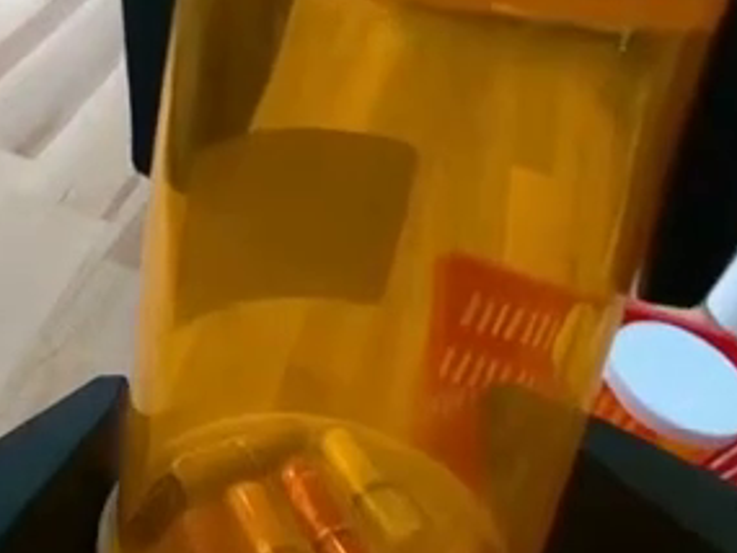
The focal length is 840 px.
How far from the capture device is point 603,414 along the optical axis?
0.899 ft

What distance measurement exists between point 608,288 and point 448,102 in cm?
2.0

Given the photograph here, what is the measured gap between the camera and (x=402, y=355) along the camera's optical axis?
0.222 feet

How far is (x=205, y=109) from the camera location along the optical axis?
63mm

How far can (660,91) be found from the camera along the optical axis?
0.197 ft

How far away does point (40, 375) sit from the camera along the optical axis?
0.28m

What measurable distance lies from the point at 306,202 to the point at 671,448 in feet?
0.74

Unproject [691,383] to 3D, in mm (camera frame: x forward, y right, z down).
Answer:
(271, 97, 33)

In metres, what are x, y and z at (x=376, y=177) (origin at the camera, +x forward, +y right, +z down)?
(0.062, 0.000, -0.007)

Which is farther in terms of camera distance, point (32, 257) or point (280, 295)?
point (32, 257)

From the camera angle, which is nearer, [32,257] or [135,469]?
[135,469]

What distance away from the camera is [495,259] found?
64mm

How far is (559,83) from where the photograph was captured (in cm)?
5.9

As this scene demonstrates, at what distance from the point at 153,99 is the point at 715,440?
23.0 cm

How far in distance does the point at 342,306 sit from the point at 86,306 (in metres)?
0.26

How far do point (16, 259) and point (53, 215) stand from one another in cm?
3.0

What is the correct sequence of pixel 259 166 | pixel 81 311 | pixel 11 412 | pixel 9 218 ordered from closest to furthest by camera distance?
pixel 259 166 < pixel 11 412 < pixel 81 311 < pixel 9 218

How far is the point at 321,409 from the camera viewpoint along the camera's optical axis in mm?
70

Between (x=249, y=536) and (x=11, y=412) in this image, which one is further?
(x=11, y=412)

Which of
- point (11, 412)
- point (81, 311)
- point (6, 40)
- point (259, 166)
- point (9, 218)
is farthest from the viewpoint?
point (6, 40)

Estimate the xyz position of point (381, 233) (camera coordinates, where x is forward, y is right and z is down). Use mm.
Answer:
(64, 1, -3)

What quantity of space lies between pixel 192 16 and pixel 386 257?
0.92 inches

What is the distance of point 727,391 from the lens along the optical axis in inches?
10.75
